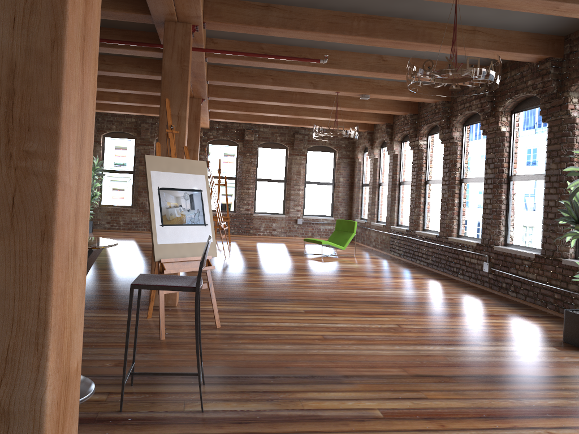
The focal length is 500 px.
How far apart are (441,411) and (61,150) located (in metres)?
2.81

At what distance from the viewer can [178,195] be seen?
4.63m

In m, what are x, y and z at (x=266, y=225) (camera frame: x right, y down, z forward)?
(-0.68, 0.95, 14.85)

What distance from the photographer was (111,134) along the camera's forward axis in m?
14.3

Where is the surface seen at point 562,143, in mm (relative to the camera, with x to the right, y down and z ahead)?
(3339, -612, 6117)

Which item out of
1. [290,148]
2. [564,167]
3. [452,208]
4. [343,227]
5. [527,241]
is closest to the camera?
[564,167]

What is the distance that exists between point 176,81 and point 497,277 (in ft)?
17.3

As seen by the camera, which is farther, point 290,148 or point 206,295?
point 290,148

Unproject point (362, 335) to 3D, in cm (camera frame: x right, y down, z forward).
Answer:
(68, 132, 466)

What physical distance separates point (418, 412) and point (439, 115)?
686 cm

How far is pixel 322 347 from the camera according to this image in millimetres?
4222

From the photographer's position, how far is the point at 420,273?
29.7ft

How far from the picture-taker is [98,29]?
53.0 inches

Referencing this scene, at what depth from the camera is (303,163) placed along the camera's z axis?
15.1 meters

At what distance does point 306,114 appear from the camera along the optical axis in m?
11.6

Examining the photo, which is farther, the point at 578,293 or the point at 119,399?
the point at 578,293

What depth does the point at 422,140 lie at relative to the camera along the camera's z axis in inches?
408

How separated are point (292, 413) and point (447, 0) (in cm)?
375

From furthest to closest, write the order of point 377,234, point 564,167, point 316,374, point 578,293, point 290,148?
point 290,148, point 377,234, point 564,167, point 578,293, point 316,374

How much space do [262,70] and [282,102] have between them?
1.59 meters

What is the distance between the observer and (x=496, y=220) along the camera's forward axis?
24.6ft

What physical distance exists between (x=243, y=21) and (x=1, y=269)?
4914mm

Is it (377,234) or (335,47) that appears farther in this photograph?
(377,234)
